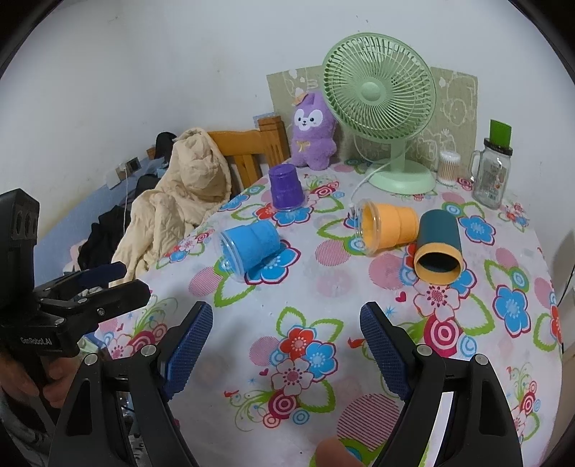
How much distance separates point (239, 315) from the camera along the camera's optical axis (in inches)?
10.57

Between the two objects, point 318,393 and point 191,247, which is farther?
point 191,247

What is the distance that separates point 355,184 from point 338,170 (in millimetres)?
92

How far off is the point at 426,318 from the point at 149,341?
14.28 inches

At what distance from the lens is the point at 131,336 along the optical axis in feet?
0.86

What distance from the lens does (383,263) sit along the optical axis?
28.6cm

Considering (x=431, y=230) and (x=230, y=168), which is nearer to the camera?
(x=431, y=230)

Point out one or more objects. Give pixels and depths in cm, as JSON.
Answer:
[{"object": "purple cup", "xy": [285, 187], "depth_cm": 40.3}, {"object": "orange cup", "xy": [386, 226], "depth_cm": 26.3}, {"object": "blue cup", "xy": [250, 248], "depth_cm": 29.1}, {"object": "cotton swab jar", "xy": [447, 167], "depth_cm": 38.6}]

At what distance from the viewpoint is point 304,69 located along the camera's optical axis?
18.68 inches

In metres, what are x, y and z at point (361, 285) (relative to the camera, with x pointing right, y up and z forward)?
(0.096, -0.050, 0.266)

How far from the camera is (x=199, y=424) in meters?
0.16

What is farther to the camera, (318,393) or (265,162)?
(265,162)

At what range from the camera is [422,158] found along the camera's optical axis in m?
0.47

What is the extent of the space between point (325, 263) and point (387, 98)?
288 mm

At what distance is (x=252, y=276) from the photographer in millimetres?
316

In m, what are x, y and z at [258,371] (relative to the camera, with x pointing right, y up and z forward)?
(-0.029, -0.133, 0.207)

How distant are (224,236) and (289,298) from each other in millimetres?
116

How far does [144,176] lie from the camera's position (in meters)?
0.91
